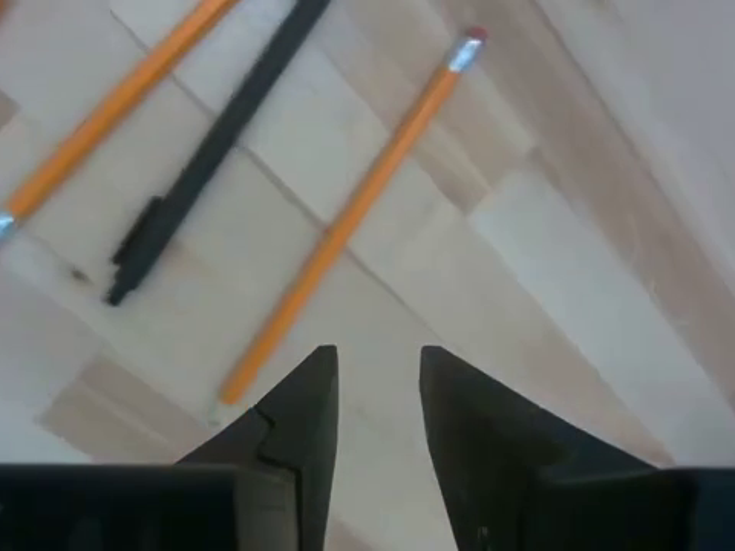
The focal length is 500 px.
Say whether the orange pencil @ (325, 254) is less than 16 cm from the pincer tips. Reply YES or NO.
YES
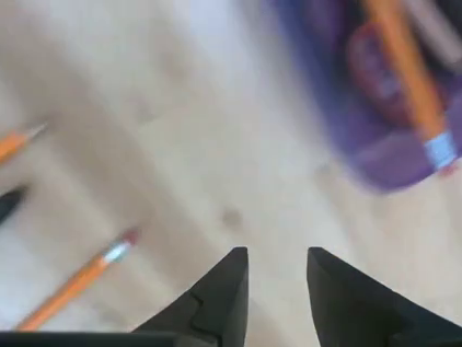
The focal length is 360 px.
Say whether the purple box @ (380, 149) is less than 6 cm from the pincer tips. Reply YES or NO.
NO
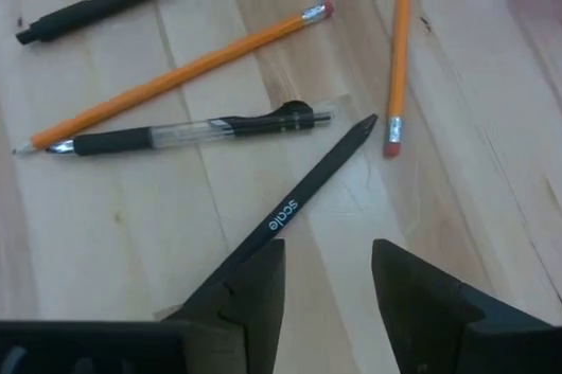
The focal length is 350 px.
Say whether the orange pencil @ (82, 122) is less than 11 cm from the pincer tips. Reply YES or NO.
NO
